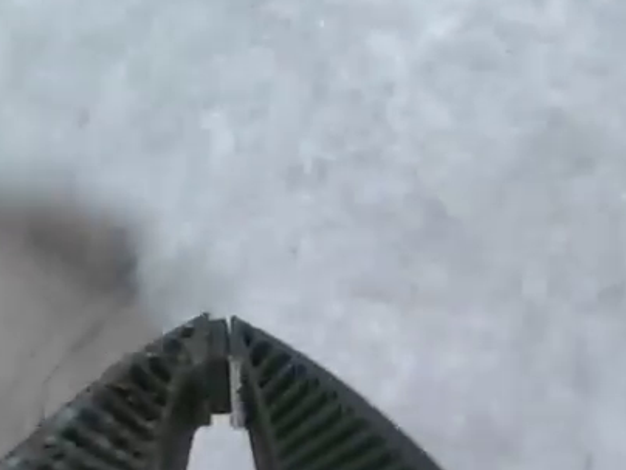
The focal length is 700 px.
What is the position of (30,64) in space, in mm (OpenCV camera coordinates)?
(-71, -43, 174)

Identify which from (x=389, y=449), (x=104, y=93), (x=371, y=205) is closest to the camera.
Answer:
(x=389, y=449)

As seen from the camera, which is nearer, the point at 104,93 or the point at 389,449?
the point at 389,449

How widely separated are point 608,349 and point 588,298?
0.019 meters

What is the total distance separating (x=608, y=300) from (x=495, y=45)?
0.285 feet

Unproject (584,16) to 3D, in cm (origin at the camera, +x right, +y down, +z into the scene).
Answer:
(7.8, -6.3, 21.0)

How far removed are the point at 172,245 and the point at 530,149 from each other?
10.8cm

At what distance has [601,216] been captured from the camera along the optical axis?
0.221 metres

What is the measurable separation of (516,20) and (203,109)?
9.2 cm

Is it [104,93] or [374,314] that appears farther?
[374,314]

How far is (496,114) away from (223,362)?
12.4cm

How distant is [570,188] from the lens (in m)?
0.217

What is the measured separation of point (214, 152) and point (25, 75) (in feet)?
0.169

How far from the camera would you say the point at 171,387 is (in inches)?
4.29

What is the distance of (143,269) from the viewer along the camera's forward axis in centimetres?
18.9

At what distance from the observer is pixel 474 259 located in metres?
0.213

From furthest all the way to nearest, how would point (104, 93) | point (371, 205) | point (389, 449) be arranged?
point (371, 205)
point (104, 93)
point (389, 449)

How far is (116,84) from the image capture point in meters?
0.180

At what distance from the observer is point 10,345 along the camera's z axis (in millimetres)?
183

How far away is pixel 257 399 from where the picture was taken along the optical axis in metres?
0.107

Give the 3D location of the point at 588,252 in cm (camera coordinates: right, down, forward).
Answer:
(8.4, 0.5, 22.2)

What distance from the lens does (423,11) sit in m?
0.198

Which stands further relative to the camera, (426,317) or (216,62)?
(426,317)
